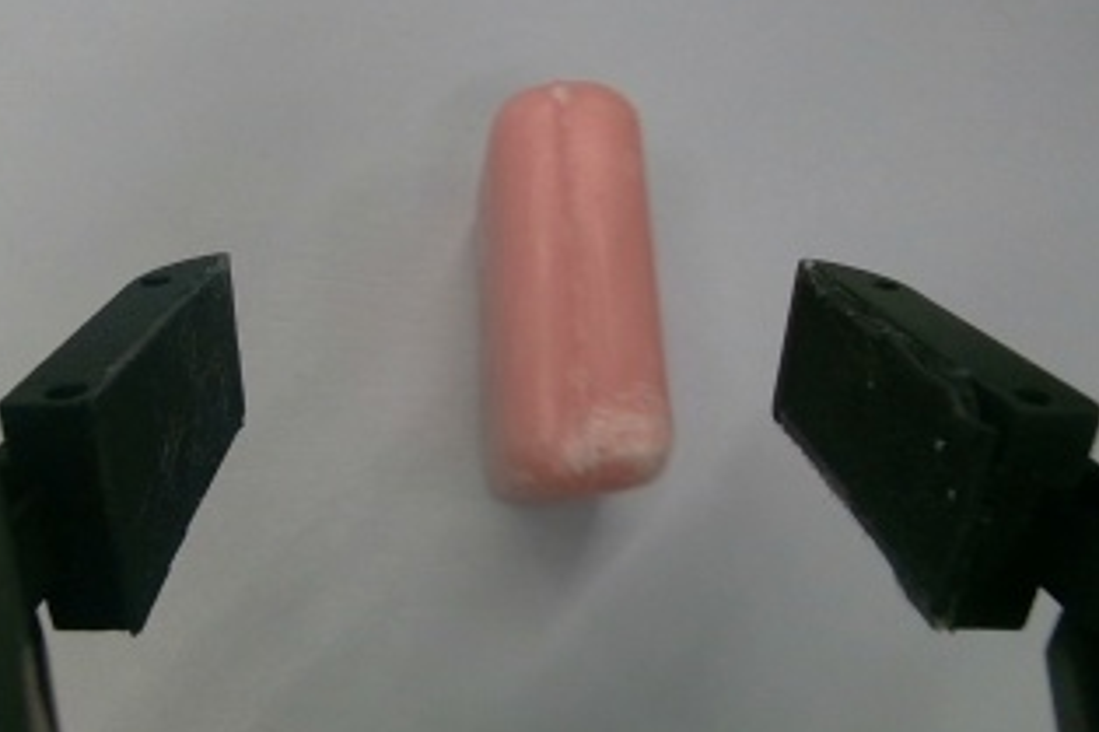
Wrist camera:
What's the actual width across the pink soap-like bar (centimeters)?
About 3.2cm.
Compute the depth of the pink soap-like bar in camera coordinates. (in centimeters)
Approximately 12.8cm.
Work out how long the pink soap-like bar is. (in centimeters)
Roughly 7.7cm at its longest.
